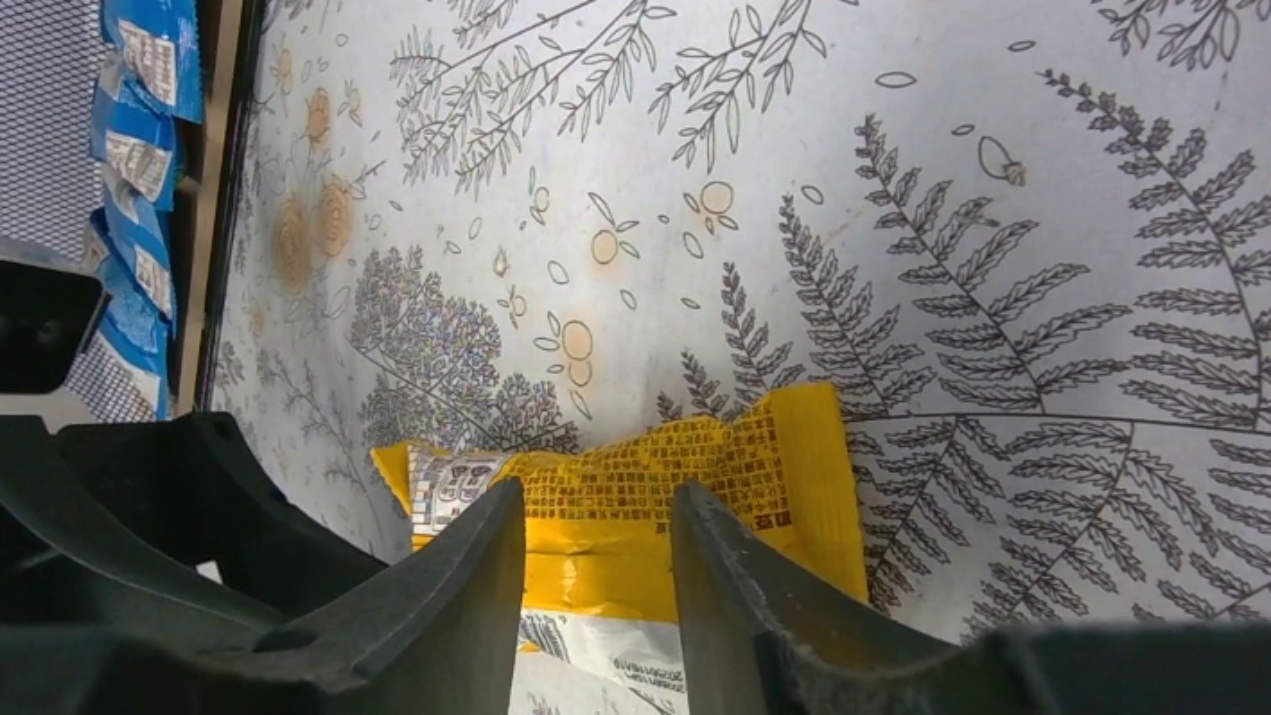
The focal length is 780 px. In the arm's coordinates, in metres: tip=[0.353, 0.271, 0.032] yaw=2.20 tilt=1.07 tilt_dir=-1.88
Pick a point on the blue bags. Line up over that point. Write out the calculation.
Blue bags: pixel (139, 141)
Going straight down, the gripper lands at: (624, 490)
Offset right in the picture ≈ -0.281 m
Offset up in the picture ≈ 0.115 m
Picture right, in the arm's axes = (cos(yaw), sin(yaw)) = (cos(2.20), sin(2.20)) = (-0.589, 0.808)
Picture up, in the arm's axes = (-sin(yaw), cos(yaw)) = (-0.808, -0.589)
Move = offset right × picture right + offset up × picture up = -0.281 × (-0.589, 0.808) + 0.115 × (-0.808, -0.589) = (0.073, -0.295) m
Goal = tip + move = (0.353, 0.271) + (0.073, -0.295) = (0.426, -0.024) m
Length of the move = √(0.073² + (-0.295)²) = 0.304 m
Already lined up (within 0.02 m)? 0.304 ≥ 0.02, so no
